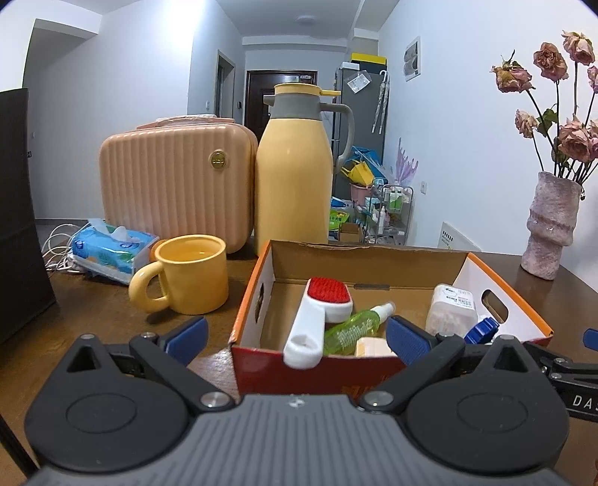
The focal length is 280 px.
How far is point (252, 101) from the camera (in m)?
4.154
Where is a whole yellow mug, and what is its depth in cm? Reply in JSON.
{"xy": [190, 267], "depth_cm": 31.2}
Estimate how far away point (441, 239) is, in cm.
145.3
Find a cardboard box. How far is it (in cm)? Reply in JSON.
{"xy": [350, 233], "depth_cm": 219.2}
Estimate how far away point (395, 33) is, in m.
2.074
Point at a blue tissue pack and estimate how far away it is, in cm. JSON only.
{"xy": [108, 257], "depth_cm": 35.9}
